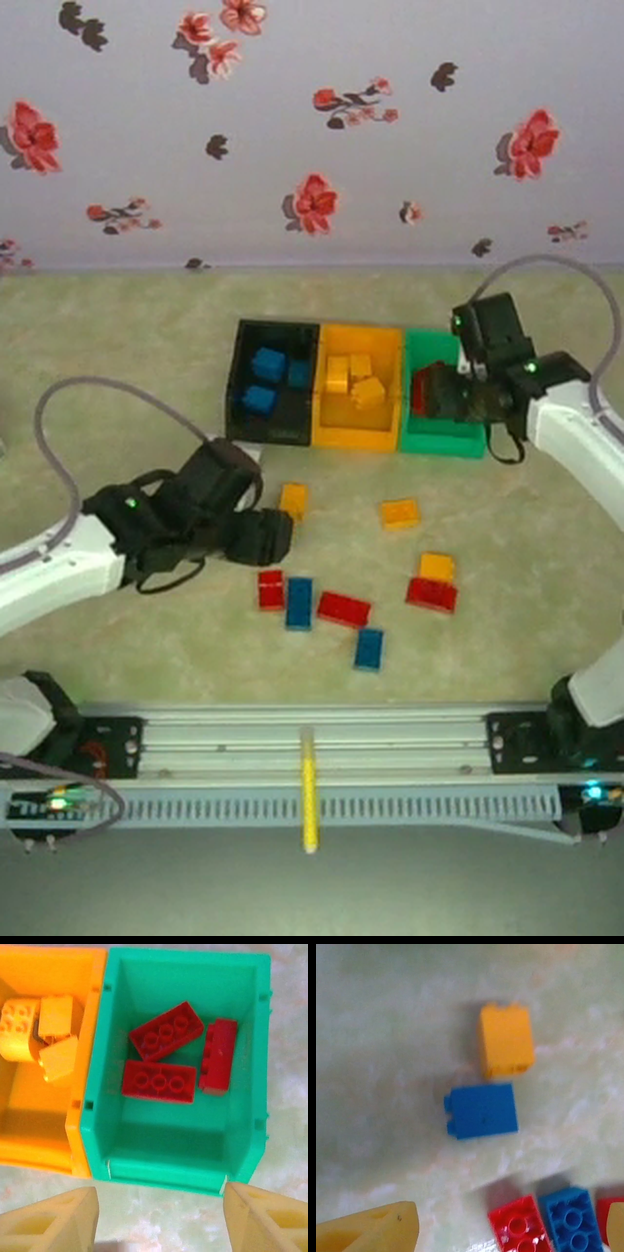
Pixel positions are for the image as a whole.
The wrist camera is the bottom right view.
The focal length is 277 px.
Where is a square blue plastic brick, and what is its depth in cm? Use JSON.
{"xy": [482, 1110], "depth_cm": 17.0}
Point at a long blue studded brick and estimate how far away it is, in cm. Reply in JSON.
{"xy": [576, 1232], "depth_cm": 18.6}
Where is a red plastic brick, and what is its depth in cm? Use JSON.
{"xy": [521, 1236], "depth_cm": 18.0}
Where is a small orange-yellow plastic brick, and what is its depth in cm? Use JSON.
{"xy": [505, 1039], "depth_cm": 17.8}
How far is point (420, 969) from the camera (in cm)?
20.0
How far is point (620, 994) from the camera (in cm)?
23.7
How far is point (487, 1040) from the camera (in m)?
0.175
